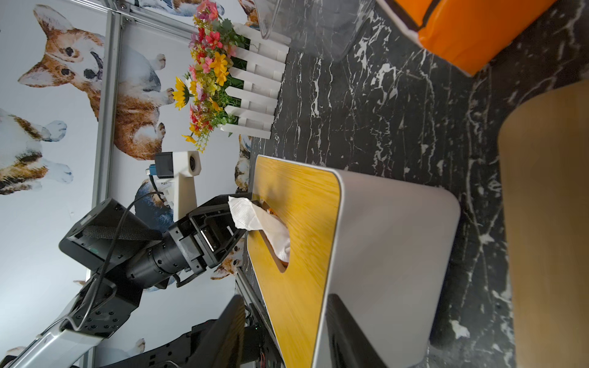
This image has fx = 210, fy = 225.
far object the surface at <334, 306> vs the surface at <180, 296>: surface at <180, 296>
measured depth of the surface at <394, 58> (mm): 206
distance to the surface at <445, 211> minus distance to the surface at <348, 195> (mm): 30
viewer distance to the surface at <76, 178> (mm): 577
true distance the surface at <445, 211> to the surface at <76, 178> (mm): 822
